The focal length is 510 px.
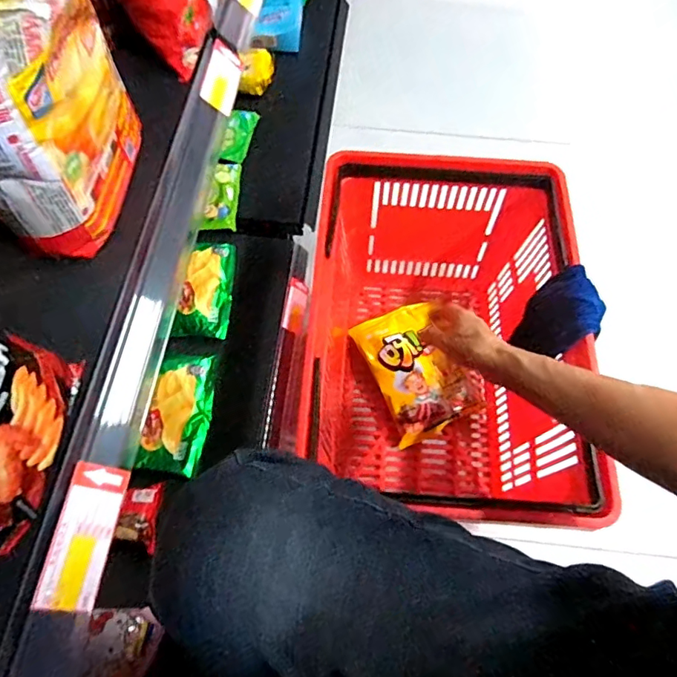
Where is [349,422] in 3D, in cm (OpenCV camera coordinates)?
(1.7, 13.0, 79.2)

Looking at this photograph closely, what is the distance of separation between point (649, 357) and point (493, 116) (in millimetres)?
1253

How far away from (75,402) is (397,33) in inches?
106.53

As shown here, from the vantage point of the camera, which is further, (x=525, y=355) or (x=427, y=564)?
(x=525, y=355)

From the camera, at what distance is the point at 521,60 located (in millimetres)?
2080

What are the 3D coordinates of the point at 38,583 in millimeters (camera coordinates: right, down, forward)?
(-197, 161, 334)

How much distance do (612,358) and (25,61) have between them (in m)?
1.97

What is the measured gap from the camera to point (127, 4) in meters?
0.50

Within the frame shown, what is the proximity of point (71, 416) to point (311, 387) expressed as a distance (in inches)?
10.40

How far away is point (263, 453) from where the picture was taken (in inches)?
14.28

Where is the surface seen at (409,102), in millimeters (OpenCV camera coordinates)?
(374, -1247, 2683)

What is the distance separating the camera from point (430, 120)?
2597 millimetres

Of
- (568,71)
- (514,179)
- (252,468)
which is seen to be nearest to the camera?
(252,468)

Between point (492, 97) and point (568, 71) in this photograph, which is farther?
point (492, 97)

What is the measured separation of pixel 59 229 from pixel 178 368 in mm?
346

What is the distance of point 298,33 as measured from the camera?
3.483 feet

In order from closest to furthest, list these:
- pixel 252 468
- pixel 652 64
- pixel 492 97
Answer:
1. pixel 252 468
2. pixel 652 64
3. pixel 492 97

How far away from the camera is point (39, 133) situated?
0.34 metres

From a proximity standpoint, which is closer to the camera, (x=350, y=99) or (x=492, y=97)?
(x=492, y=97)

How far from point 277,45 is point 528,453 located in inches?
35.86

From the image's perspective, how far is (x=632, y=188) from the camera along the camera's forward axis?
175.5 cm

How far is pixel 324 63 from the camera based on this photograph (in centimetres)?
105.6

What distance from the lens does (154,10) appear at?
0.50 m
